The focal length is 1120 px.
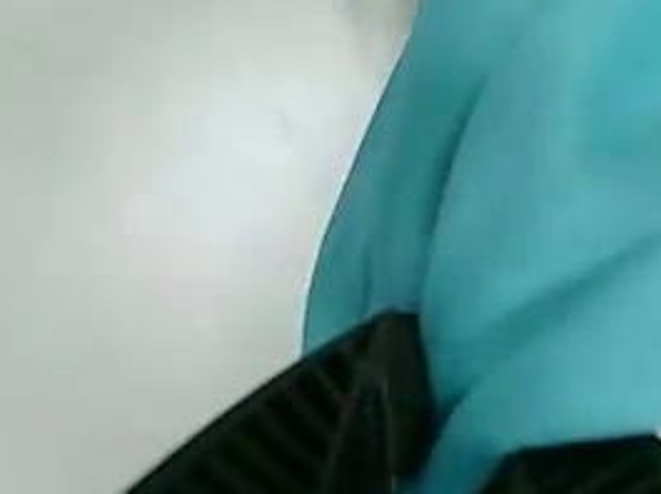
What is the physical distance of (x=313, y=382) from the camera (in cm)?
12.2

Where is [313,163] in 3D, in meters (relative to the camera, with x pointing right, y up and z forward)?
(-0.004, 0.020, 0.271)

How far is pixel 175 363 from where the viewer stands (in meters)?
0.296

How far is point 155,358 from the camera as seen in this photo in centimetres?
29.7

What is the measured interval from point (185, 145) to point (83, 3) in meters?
0.041

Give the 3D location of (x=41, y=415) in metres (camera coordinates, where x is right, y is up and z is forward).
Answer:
(-0.075, -0.044, 0.312)

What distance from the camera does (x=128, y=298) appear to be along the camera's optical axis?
29.5 centimetres

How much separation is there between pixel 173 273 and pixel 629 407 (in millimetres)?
186

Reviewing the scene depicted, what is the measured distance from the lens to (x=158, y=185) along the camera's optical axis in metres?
0.284

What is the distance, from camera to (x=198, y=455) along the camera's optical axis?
110mm

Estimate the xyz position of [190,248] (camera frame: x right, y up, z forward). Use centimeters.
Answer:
(-3.4, 0.0, 28.6)

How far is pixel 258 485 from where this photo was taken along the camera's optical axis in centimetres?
10.6

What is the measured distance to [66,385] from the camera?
307 mm

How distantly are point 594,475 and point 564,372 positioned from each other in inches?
0.54

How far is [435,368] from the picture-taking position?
0.134 m
